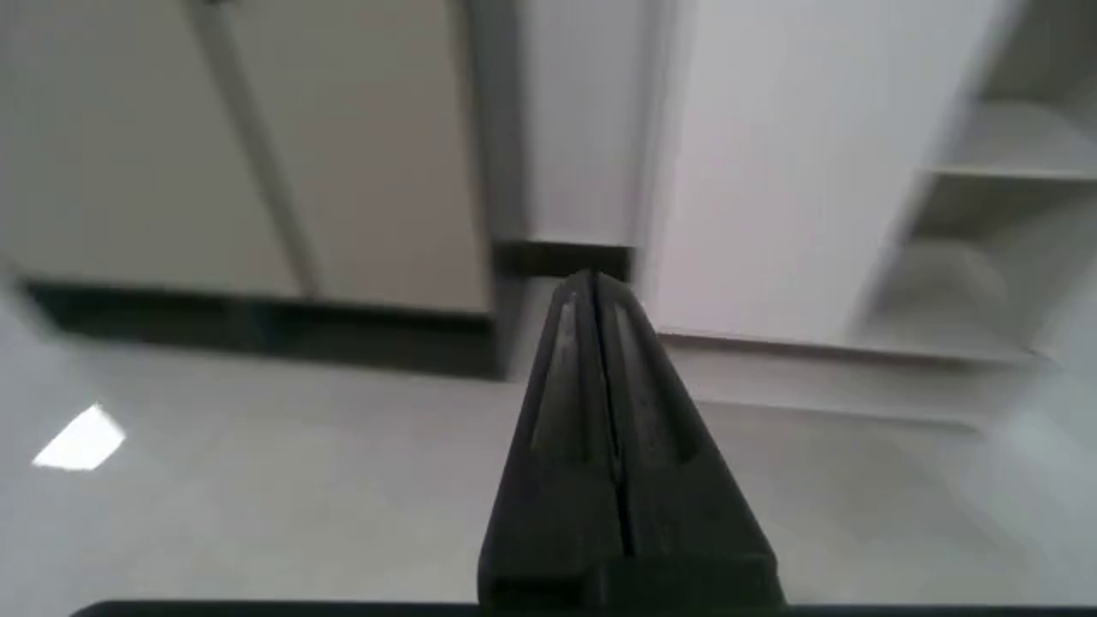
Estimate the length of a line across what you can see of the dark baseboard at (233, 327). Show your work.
True size ≈ 54.1 cm
Edges: (44, 312), (497, 348)
Apparent size = √((497 − 44)² + (348 − 312)²) = 454 px
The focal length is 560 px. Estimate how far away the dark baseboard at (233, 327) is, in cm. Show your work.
Depth = focal length × true size ÷ apparent size = 560 × 54.1 ÷ 454 = 66.7 cm
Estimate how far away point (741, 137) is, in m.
0.382
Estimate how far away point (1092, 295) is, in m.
0.434
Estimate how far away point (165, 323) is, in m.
0.665
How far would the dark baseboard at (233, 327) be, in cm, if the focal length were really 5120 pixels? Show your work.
Depth = focal length × true size ÷ apparent size = 5120 × 54.1 ÷ 454 = 610.1 cm
